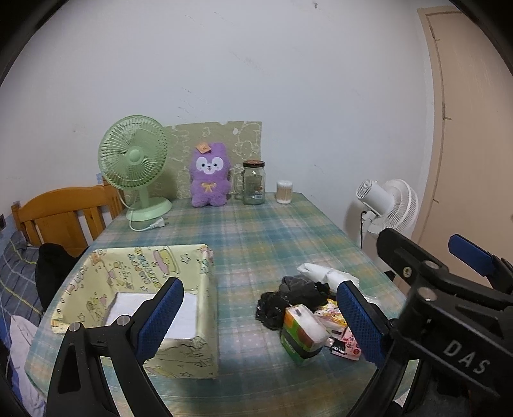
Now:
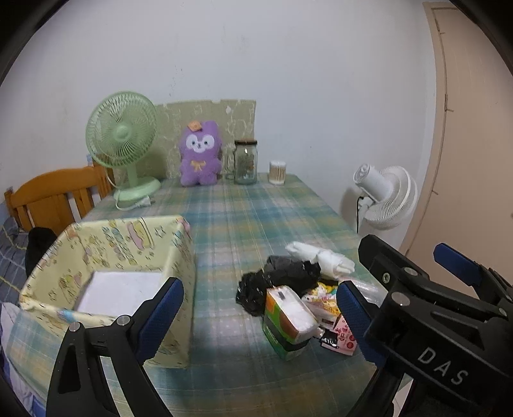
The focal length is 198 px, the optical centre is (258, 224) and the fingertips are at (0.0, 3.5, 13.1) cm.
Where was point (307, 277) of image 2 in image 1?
[318, 296]
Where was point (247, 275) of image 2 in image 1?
[265, 295]
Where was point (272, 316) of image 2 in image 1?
[290, 330]
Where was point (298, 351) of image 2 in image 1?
[312, 358]
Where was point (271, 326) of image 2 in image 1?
[289, 338]
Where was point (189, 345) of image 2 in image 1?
[218, 357]
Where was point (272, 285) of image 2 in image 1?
[289, 303]
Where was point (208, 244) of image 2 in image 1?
[225, 266]
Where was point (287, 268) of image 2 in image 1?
[301, 288]
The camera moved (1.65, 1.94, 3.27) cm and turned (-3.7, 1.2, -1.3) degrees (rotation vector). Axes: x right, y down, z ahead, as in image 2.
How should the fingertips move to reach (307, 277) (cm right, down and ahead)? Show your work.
Match in image 1: (318, 296)
Lens distortion: small
Without the rotation = (318, 296) rotated by (3.7, -1.2, 1.3) degrees = (311, 283)
Parallax in y = 283 - 277 = 6 px, too small to triangulate
Depth ≈ 19.3 cm
Right of the camera ≈ 5.0 cm
Down from the camera ≈ 5.4 cm
Offset = (right, down, depth) - fingertips = (5.0, 5.4, 19.3) - (0.0, 3.5, 13.1) = (5.0, 1.9, 6.2) cm
Between the fingers? no
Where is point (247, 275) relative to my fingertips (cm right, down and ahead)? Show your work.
Match in image 1: (265, 295)
Lens distortion: too large to triangulate
Depth ≈ 24.1 cm
Right of the camera ≈ -1.4 cm
Down from the camera ≈ 6.4 cm
Offset = (right, down, depth) - fingertips = (-1.4, 6.4, 24.1) - (0.0, 3.5, 13.1) = (-1.4, 2.9, 11.0) cm
Between the fingers? no
